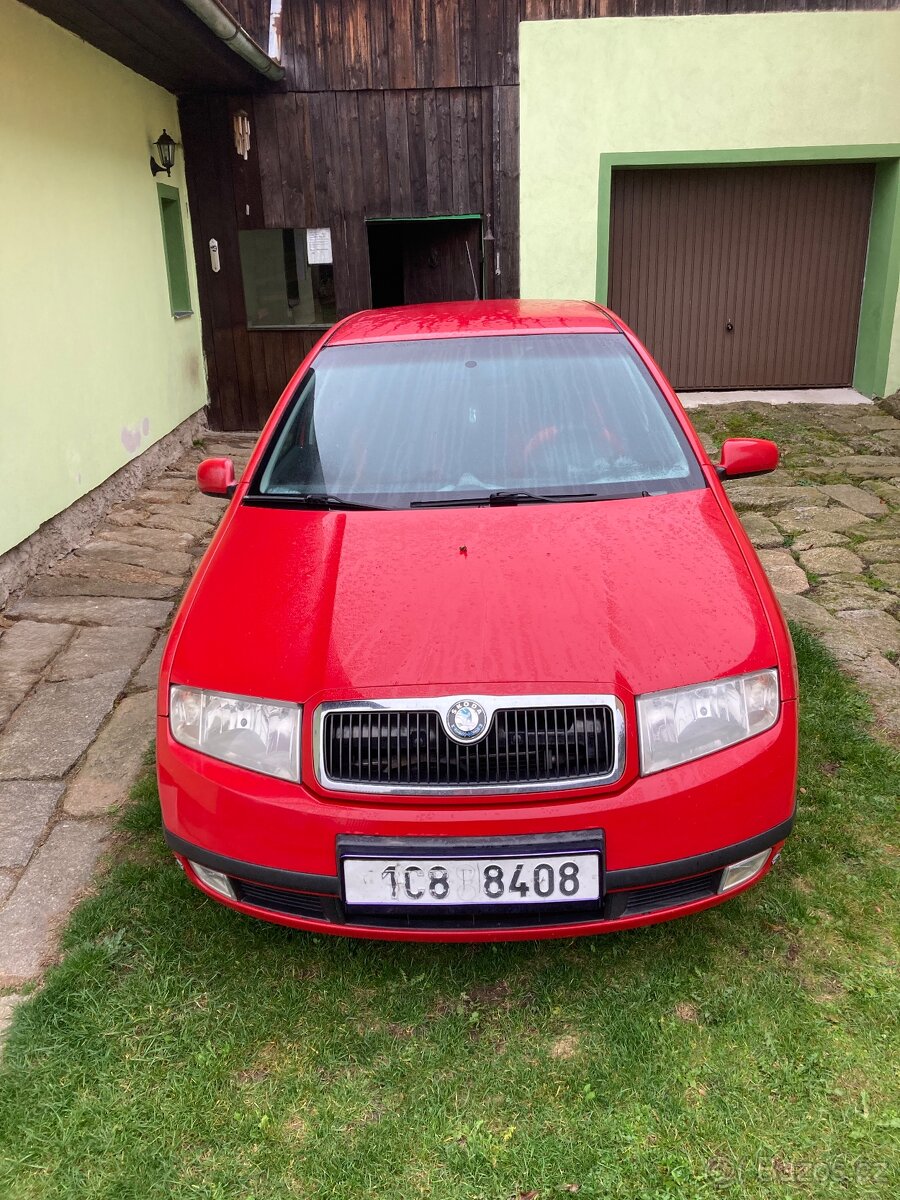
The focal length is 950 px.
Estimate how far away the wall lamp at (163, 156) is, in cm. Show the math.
Edge pixels: (163, 128), (155, 177)
Physical span ≈ 41.2 cm
Span in the image = √((163 − 155)² + (177 − 128)²) = 50 px
Distance from the camera = focal length × physical span / span in the image = 950 × 41.2 / 50 = 782.8 cm
